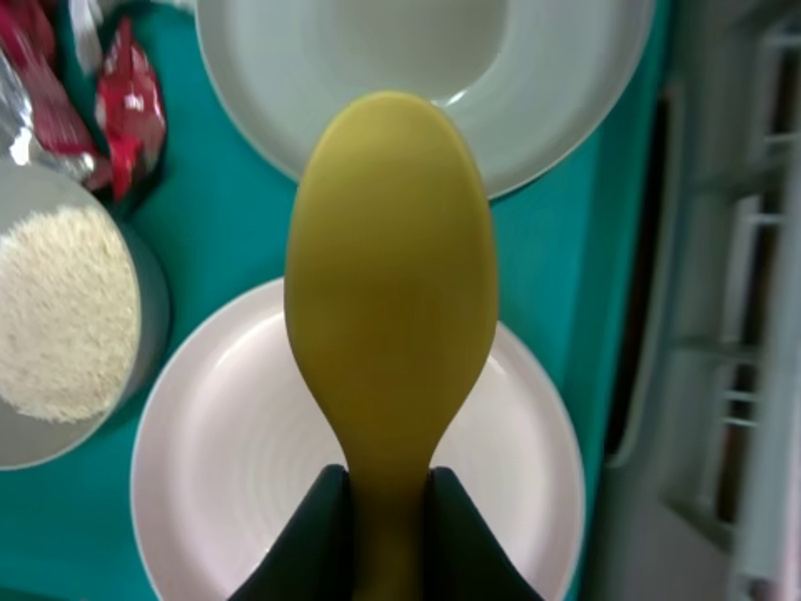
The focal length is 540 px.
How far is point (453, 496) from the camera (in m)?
0.079
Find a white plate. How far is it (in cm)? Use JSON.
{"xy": [236, 444], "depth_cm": 24.2}
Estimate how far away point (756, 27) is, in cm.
16.7
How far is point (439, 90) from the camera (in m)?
0.240
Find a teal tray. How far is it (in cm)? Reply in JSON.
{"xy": [14, 535], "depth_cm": 25.8}
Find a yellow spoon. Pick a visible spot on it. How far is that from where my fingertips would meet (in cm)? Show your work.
Where the fingertips would meet: at (384, 497), depth ≈ 9.5 cm
Yellow spoon: at (392, 277), depth ≈ 9.2 cm
Forward = object depth − fingertip depth = 9.2 − 9.5 = -0.3 cm
Right of the fingertips ≈ 0.1 cm
Down from the fingertips ≈ -3.8 cm
Total distance = √(forward² + right² + down²) = √((-0.3)² + 0.1² + (-3.8)²) = 3.8 cm
